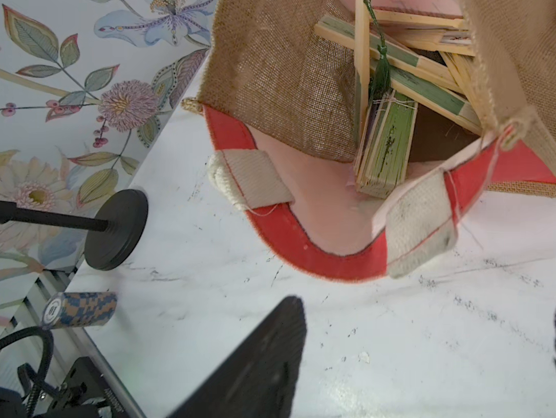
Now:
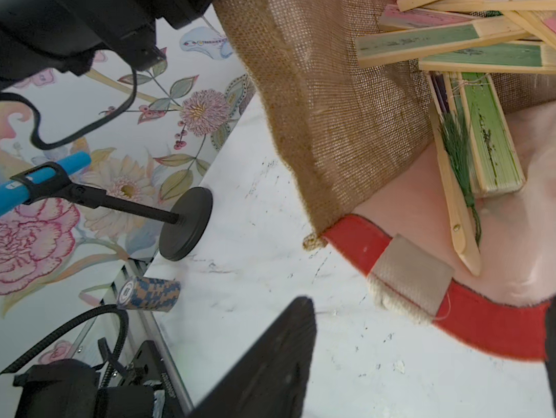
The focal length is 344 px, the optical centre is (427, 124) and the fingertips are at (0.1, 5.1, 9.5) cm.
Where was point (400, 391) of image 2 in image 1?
[365, 379]
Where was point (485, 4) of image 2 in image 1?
[436, 46]
